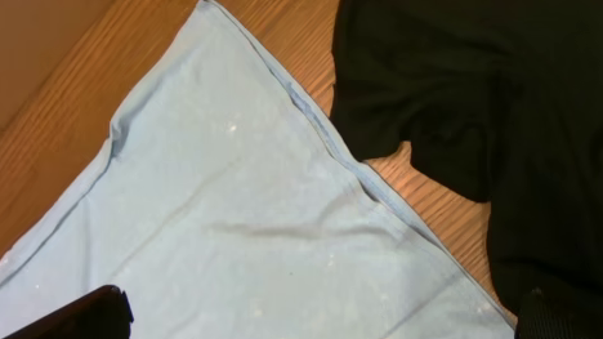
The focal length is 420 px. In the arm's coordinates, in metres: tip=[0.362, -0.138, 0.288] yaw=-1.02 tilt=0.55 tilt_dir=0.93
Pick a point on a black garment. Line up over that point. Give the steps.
Black garment: pixel (537, 39)
Spot straight below the gripper: (395, 218)
Offset right in the image ~ 0.121 m
Offset up in the image ~ 0.155 m
Image right, in the arm's axes = (cos(yaw), sin(yaw)) = (cos(-1.02), sin(-1.02)) = (0.523, -0.852)
Image up, in the arm's axes = (-sin(yaw), cos(yaw)) = (0.852, 0.523)
Move = offset right * image right + offset up * image up = 0.121 * (0.523, -0.852) + 0.155 * (0.852, 0.523) = (0.195, -0.022) m
Target = tip + move = (0.362, -0.138) + (0.195, -0.022) = (0.557, -0.160) m
Length of the move = sqrt(0.195**2 + (-0.022)**2) = 0.196 m
Already lined up (within 0.02 m)? 0.196 >= 0.02, so no
